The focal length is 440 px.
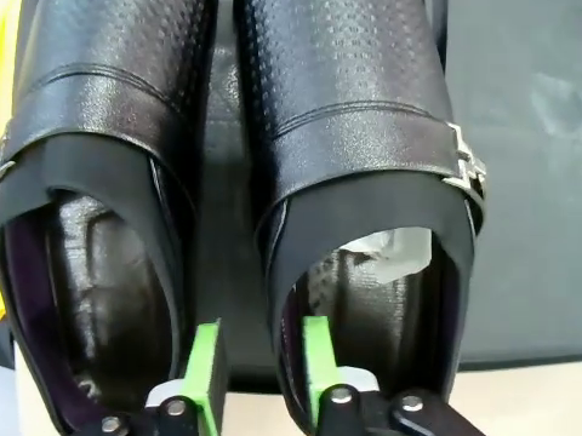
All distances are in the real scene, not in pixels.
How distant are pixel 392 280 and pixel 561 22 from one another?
0.19 meters

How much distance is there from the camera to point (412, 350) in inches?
6.54

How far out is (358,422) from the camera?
0.09 meters

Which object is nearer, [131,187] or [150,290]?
[131,187]

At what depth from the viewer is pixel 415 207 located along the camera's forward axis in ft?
0.40

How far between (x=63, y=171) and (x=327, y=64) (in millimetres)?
87

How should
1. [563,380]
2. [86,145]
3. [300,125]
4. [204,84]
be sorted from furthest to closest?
1. [563,380]
2. [204,84]
3. [300,125]
4. [86,145]

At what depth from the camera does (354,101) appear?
13.1cm

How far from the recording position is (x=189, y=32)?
151 mm

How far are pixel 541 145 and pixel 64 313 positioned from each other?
0.854ft

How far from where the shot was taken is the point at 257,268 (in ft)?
0.72

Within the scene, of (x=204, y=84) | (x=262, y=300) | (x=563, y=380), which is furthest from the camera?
(x=563, y=380)

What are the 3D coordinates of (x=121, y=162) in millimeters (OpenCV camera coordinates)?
(-47, -16, 116)

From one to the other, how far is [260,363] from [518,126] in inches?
7.60

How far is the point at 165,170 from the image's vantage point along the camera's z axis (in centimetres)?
12.8

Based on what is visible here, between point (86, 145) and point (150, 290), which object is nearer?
point (86, 145)

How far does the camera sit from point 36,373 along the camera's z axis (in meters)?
0.14

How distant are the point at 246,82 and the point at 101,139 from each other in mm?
64

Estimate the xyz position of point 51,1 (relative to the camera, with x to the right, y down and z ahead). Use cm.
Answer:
(-9.0, -8.4, 13.6)

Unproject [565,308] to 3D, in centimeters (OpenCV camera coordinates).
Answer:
(18.1, 5.8, 24.6)

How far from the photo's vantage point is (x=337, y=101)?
13.2 centimetres

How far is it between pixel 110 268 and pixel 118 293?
1.2 centimetres
